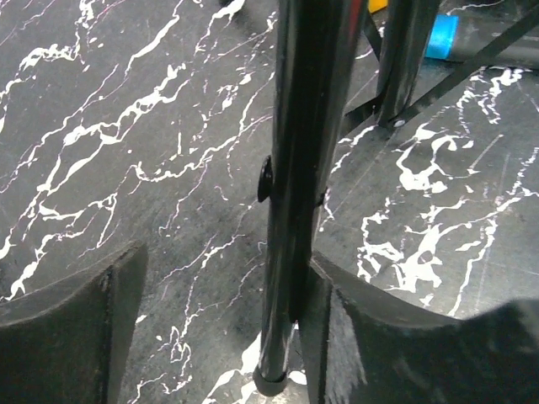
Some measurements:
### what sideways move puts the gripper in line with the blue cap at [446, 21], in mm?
Close to 134 millimeters right.

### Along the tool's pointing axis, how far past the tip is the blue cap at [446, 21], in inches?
Around 5.3 inches to go.

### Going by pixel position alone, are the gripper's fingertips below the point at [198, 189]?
Yes.

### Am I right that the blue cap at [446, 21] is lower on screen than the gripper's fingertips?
No.

